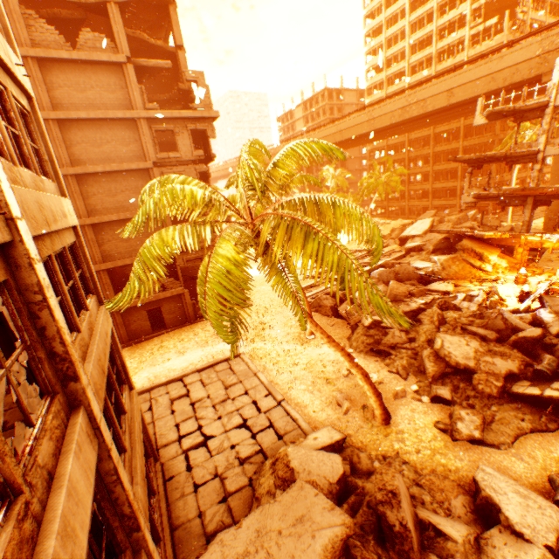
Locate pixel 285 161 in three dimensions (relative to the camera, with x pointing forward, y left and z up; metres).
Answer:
(7.84, -0.16, 3.32)

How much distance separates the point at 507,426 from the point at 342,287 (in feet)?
25.1

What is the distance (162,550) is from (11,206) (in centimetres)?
848

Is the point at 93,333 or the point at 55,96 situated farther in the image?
the point at 55,96

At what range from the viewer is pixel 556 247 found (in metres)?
19.8

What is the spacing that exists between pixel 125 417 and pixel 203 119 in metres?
20.7

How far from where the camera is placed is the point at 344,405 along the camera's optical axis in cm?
1180

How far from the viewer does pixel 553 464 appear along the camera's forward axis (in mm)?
8492

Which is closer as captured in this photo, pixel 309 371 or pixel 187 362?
pixel 309 371

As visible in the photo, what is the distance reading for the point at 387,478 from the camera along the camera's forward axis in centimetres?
667

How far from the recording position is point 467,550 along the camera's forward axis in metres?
6.43

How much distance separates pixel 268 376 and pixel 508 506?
9919 mm

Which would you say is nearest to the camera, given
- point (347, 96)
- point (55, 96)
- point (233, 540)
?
point (233, 540)

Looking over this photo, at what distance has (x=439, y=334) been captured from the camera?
42.3 feet

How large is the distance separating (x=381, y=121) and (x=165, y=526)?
46668 millimetres

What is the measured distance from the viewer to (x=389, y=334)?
15164 mm

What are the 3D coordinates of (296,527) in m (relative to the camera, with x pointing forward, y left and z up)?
(5.83, -0.36, -5.16)

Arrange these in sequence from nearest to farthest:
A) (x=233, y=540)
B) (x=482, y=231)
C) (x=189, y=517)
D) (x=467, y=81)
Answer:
(x=233, y=540) < (x=189, y=517) < (x=482, y=231) < (x=467, y=81)

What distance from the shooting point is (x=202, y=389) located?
14.0 metres

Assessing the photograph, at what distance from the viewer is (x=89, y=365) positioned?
16.1ft

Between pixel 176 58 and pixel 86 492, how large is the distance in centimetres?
3074

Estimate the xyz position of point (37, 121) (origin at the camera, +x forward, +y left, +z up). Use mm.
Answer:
(6727, 5833, 3794)

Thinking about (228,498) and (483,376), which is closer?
(228,498)
